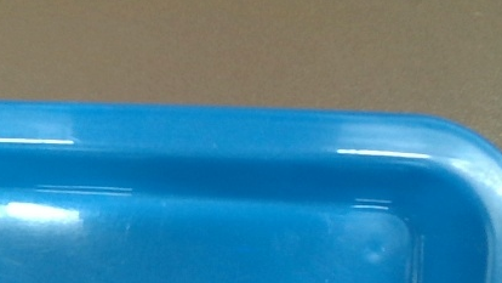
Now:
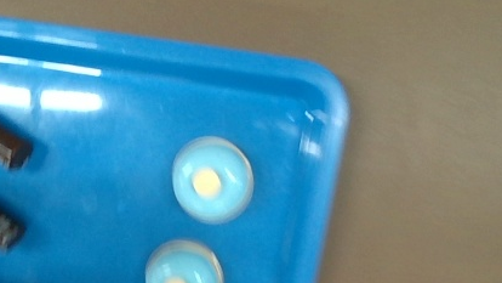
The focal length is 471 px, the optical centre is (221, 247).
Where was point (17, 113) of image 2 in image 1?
out of view
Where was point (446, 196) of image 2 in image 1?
out of view
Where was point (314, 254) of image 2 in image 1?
out of view
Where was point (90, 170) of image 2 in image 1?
out of view
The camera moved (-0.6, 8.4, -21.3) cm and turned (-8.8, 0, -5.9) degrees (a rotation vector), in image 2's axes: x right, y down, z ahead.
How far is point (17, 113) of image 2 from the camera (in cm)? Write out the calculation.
In image 1: out of view, so can't triangulate
Depth by eye ≈ 38.9 cm
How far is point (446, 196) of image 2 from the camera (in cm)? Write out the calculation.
In image 1: out of view, so can't triangulate
Depth by eye ≈ 37.1 cm
